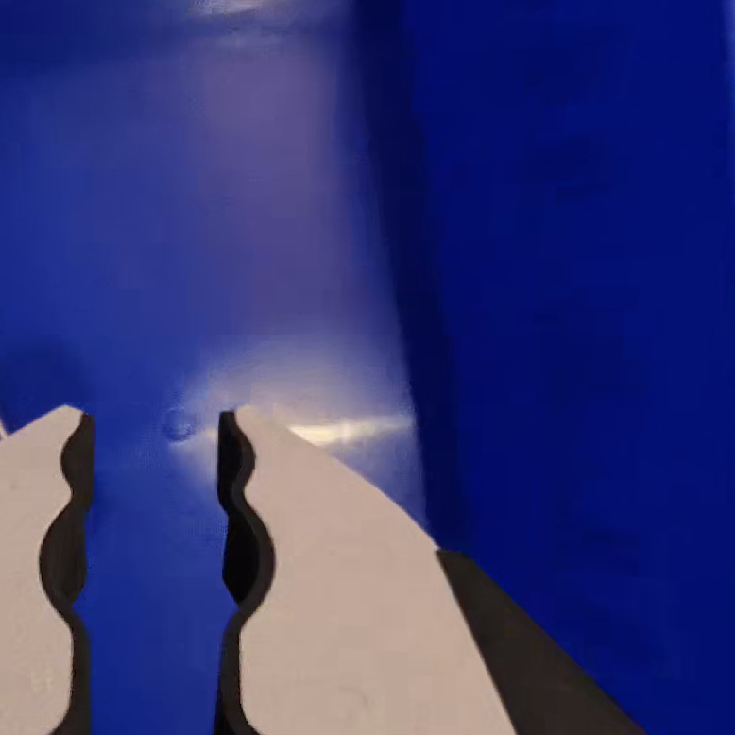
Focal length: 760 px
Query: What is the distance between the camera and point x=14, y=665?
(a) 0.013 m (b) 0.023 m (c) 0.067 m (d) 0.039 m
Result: (c) 0.067 m
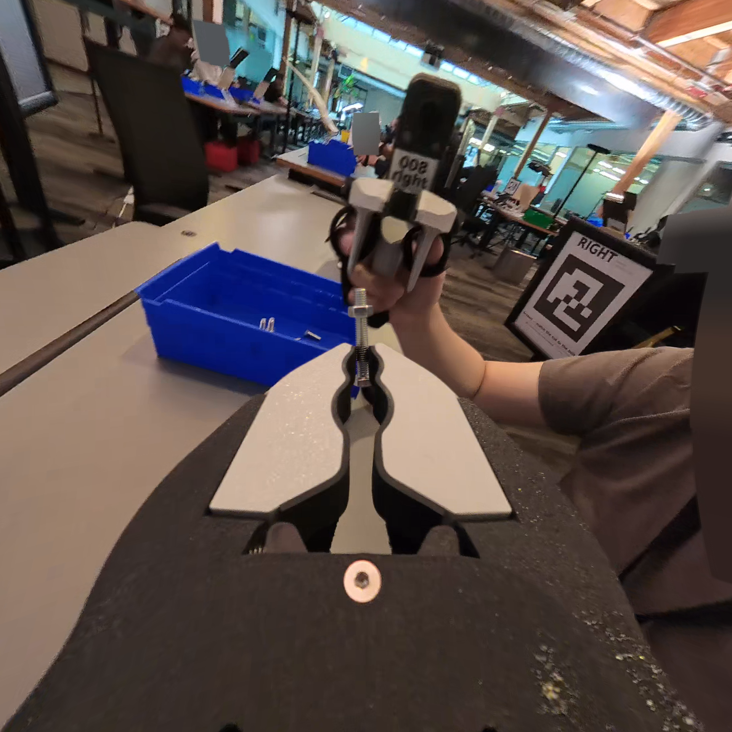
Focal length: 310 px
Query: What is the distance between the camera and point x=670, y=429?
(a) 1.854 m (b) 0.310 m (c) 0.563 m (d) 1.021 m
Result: (b) 0.310 m
